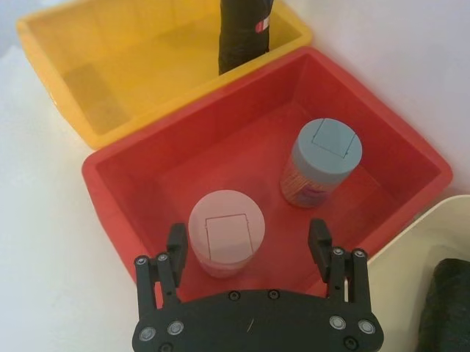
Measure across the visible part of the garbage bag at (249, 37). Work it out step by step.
True size: about 4.7 cm
Edges: (219, 36), (269, 38)
Size in pixels = sqrt((269 - 219)^2 + (38 - 36)^2) = 50 px
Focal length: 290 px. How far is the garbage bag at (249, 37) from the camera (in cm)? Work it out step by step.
Depth = focal length * true size / size in pixels = 290 * 4.7 / 50 = 27.3 cm
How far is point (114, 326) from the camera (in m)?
0.23
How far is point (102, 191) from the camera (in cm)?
20.3
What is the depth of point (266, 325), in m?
0.10
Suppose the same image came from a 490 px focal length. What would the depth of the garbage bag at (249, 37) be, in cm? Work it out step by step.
Depth = focal length * true size / size in pixels = 490 * 4.7 / 50 = 46.1 cm
